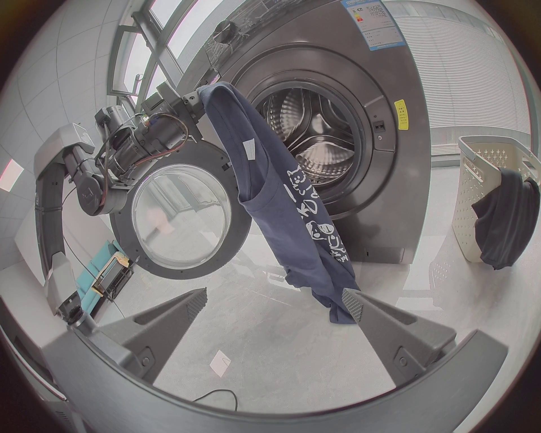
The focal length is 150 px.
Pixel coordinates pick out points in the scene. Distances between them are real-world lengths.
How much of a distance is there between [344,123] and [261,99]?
1.144 ft

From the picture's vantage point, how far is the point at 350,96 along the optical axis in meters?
0.204

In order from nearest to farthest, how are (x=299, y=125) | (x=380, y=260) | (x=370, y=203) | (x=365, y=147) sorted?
1. (x=365, y=147)
2. (x=370, y=203)
3. (x=380, y=260)
4. (x=299, y=125)

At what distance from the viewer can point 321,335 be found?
37.4 cm

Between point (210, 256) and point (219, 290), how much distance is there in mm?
387

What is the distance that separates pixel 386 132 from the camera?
210 mm

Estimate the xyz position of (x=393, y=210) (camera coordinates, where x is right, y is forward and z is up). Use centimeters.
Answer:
(30.4, 29.9, 1.3)

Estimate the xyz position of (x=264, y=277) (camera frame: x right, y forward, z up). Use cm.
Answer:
(-3.3, 67.8, -29.9)

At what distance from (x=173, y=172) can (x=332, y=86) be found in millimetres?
434

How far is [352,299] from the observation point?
87 mm

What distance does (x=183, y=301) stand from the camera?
0.228 ft

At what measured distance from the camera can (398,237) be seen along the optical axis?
1.102ft

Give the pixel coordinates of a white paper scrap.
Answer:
(220, 363)

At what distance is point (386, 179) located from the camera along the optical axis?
265mm

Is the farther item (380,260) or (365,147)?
(380,260)

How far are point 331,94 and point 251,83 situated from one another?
184 mm

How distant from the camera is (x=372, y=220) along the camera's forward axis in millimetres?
351
